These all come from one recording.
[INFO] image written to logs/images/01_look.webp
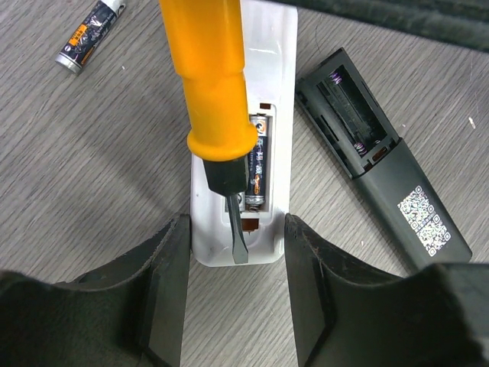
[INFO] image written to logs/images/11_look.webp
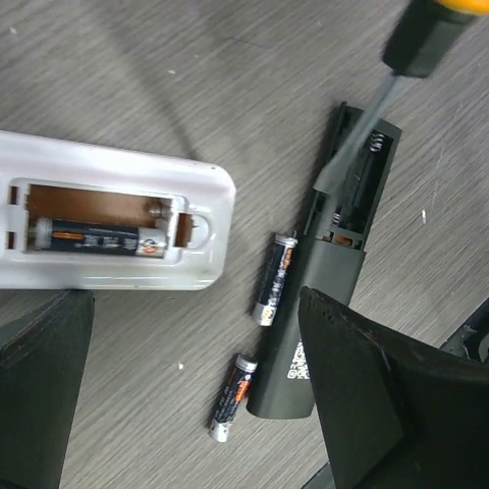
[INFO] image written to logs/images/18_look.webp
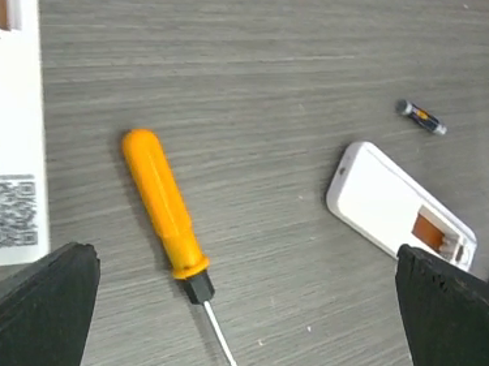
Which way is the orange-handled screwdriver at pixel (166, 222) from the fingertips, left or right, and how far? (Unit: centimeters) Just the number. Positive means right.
-3.9
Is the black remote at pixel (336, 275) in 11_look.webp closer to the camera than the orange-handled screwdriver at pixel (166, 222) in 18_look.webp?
Yes.
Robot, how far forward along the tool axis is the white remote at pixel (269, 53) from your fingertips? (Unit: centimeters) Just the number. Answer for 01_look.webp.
5.2
